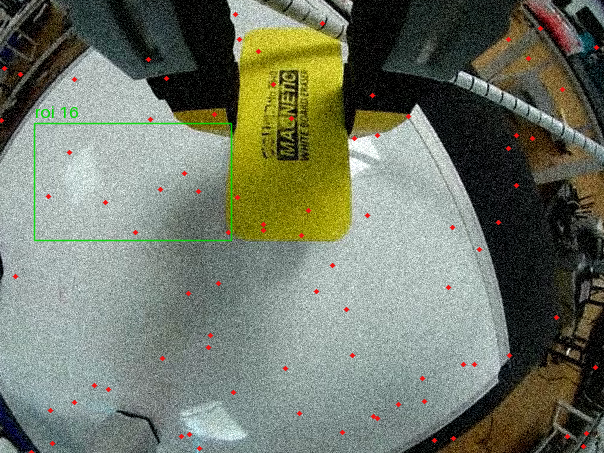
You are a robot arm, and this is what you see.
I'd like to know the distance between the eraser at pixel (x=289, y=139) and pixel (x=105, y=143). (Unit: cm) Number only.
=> 19.0
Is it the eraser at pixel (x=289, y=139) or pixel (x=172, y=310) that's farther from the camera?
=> pixel (x=172, y=310)
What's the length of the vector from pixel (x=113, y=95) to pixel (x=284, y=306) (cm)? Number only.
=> 24.9
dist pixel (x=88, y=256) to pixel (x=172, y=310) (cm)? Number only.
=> 9.7
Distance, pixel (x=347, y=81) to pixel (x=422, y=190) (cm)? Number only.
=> 12.5
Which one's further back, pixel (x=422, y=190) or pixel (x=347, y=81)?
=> pixel (x=422, y=190)
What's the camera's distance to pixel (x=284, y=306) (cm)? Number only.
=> 16.8
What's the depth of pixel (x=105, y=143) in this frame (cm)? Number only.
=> 16.3
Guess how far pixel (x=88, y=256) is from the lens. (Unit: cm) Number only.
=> 15.8
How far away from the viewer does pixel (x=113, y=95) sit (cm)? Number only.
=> 16.5
